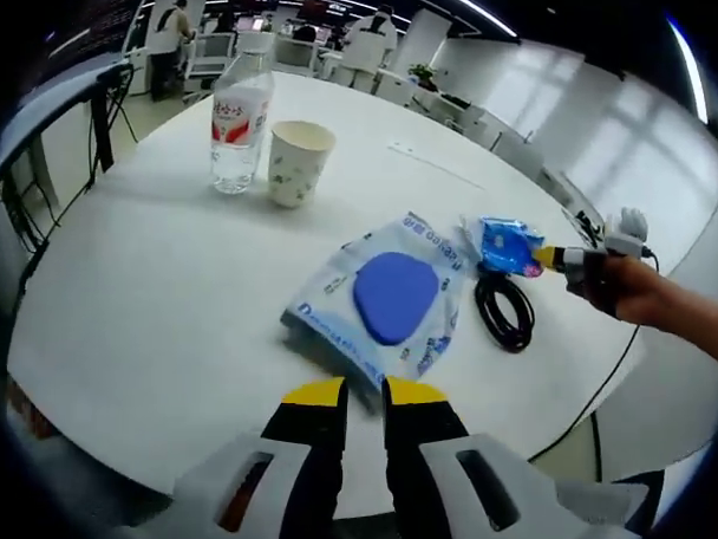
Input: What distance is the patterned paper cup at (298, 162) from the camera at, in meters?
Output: The patterned paper cup at (298, 162) has a depth from the camera of 0.213m.
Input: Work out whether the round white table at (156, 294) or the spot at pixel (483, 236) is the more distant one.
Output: Between the round white table at (156, 294) and the spot at pixel (483, 236), the more distant from the lens is the spot at pixel (483, 236).
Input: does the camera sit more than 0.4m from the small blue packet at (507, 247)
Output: No
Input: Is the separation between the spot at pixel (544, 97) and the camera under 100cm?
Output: No
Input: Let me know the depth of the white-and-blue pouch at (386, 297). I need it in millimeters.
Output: From the lens, the white-and-blue pouch at (386, 297) is about 223mm away.
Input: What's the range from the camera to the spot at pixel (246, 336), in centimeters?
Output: The distance from the camera to the spot at pixel (246, 336) is 16.8cm.
